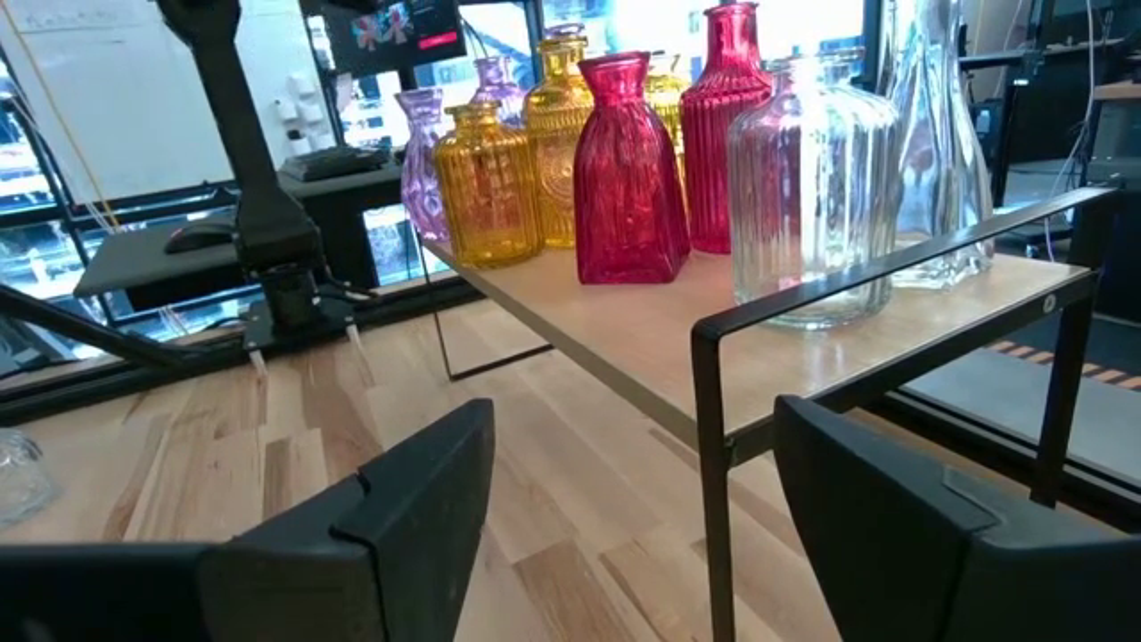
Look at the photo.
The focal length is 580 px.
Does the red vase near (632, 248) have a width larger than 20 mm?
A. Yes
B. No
A.
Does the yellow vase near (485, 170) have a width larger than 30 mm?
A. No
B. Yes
B.
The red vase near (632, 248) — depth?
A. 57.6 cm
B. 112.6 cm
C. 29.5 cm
C.
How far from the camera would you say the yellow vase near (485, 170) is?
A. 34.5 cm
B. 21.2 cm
A.
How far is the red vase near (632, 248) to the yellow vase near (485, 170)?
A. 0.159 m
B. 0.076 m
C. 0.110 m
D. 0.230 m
C.
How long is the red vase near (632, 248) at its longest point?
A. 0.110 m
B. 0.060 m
A.
